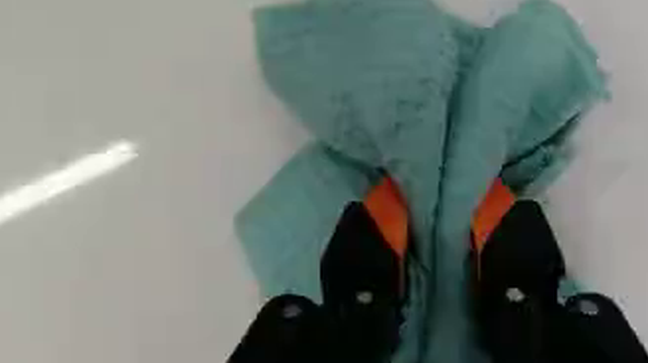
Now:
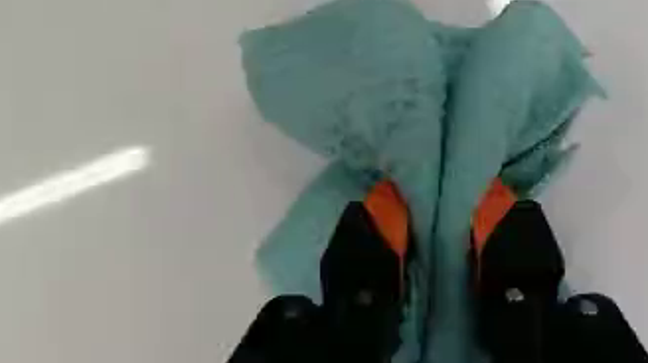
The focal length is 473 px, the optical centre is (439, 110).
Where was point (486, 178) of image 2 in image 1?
moved
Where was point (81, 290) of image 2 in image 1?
out of view
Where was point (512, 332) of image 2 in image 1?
on the gripper
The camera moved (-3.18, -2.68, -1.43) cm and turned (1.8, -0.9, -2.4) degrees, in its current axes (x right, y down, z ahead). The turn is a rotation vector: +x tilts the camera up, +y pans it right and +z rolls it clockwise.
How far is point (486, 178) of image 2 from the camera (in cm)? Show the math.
In image 1: it moved, so can't triangulate
Depth ≈ 13.9 cm
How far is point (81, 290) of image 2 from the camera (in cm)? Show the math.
In image 1: out of view, so can't triangulate
Depth ≈ 22.2 cm
